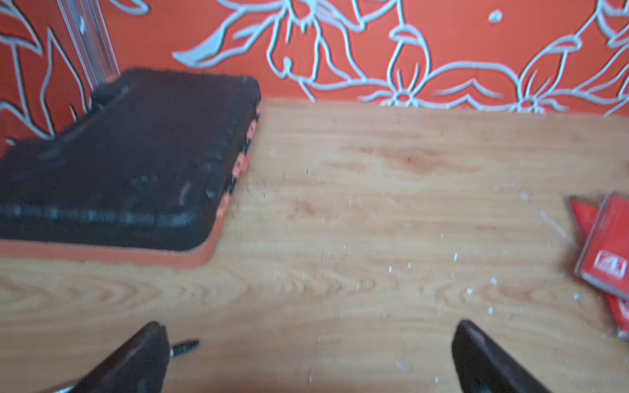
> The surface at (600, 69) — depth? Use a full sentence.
The range from the camera to the surface at (600, 69) is 48.6 cm.
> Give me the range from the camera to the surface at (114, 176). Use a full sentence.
In this image, the depth of the surface at (114, 176) is roughly 22.4 cm.
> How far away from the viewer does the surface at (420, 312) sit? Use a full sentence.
The distance between the camera and the surface at (420, 312) comes out to 22.9 cm.
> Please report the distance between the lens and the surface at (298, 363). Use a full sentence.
Looking through the camera, the surface at (298, 363) is about 19.9 cm away.
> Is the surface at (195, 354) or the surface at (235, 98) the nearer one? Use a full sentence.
Between the surface at (195, 354) and the surface at (235, 98), the one that comes first in depth is the surface at (195, 354).
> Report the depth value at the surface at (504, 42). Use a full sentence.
The estimated depth of the surface at (504, 42) from the camera is 44.3 cm.
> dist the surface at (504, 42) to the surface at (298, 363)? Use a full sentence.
Going straight from the surface at (504, 42) to the surface at (298, 363) covers 50.9 cm.
